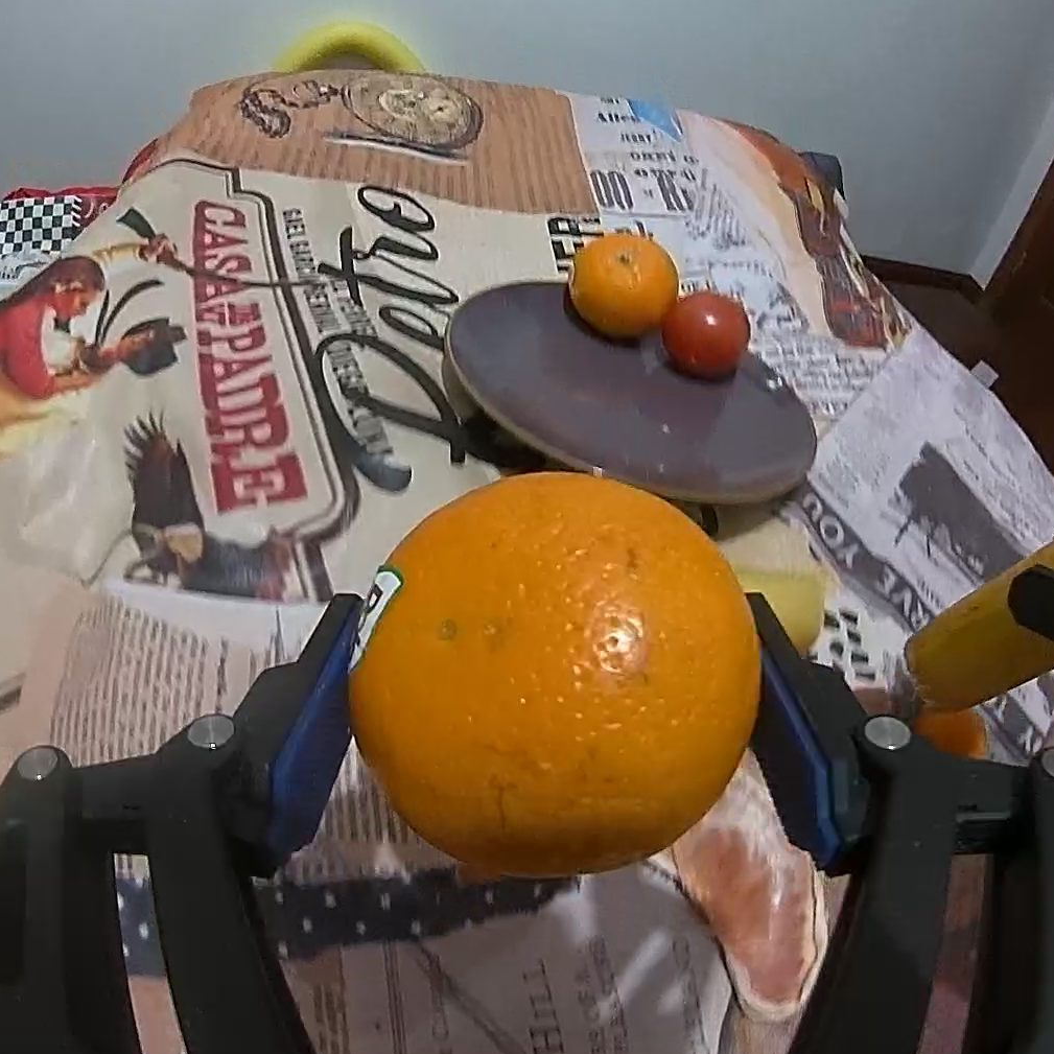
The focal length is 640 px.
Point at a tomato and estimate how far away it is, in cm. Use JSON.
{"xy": [704, 332], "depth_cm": 34.4}
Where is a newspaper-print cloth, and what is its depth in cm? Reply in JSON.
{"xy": [100, 497], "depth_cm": 21.3}
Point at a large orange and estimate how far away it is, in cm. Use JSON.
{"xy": [553, 691], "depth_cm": 7.6}
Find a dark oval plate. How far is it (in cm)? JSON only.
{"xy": [600, 403], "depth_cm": 32.0}
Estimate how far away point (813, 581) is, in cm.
23.9
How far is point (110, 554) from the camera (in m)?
0.201
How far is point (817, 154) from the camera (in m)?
1.329
